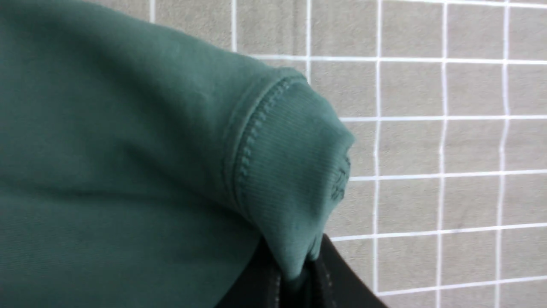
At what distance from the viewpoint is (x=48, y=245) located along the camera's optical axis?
146mm

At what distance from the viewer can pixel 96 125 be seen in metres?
0.140

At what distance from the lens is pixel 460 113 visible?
0.280 m

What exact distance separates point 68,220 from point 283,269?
0.099 metres

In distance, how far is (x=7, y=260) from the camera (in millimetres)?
148

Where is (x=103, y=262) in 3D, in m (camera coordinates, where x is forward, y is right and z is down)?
(0.149, -0.068, 0.039)

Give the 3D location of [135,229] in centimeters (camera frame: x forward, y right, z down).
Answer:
(14.8, -5.6, 2.6)

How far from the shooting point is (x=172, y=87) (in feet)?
0.431

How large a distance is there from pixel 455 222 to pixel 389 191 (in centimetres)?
5.7

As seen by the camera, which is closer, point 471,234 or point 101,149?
point 101,149

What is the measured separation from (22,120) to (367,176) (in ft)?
0.654

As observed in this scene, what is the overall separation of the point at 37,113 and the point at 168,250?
0.223ft

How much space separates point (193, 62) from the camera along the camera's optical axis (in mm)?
134

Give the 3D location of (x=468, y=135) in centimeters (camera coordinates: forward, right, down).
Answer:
(28.2, 13.5, -1.8)

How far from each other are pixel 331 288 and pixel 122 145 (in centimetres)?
9.5

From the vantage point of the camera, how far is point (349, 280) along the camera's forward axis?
0.086 meters

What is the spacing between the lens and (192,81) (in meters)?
0.131

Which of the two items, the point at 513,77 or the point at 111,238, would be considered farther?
the point at 513,77

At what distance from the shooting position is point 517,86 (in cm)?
28.9

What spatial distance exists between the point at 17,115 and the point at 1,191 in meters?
0.030

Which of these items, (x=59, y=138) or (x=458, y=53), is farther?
(x=458, y=53)
